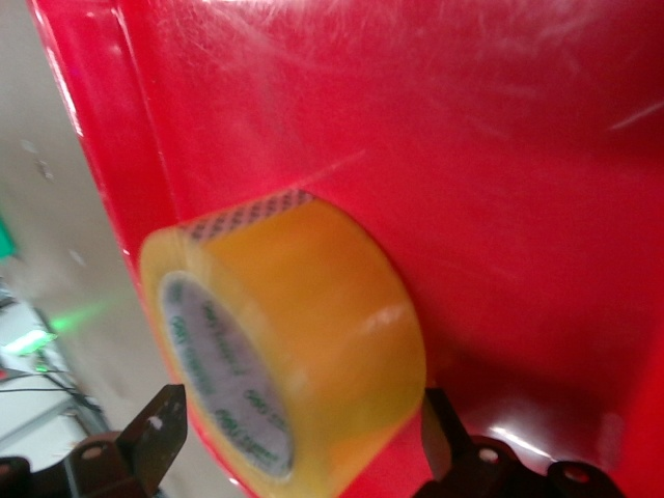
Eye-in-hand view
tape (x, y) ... (310, 342)
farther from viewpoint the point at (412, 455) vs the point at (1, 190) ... The point at (1, 190)
